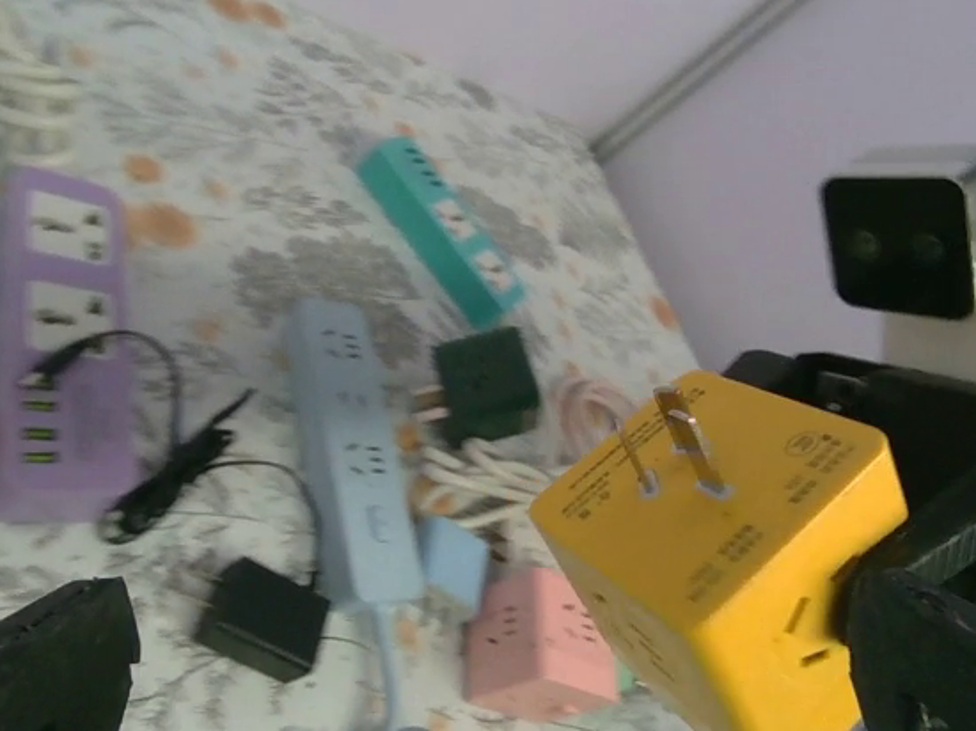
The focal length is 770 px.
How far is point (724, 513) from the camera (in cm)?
15.5
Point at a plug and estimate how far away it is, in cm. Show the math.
Pixel: (455, 552)
Endpoints: (449, 520), (465, 621)
Span in pixels = √((465 − 449)² + (621 − 520)²) = 102 px
True span ≈ 5.4 cm
Distance from the camera = focal length × true span ÷ span in pixels = 770 × 5.4 ÷ 102 = 40.8 cm
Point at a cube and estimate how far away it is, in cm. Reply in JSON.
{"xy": [538, 659], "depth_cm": 38.0}
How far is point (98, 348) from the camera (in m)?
0.329
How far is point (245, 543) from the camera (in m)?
0.365
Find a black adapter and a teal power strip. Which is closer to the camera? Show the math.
Black adapter: pixel (261, 620), depth ≈ 32.4 cm
Teal power strip: pixel (449, 242), depth ≈ 56.9 cm
Depths: 32.4 < 56.9
Closer to the camera: black adapter
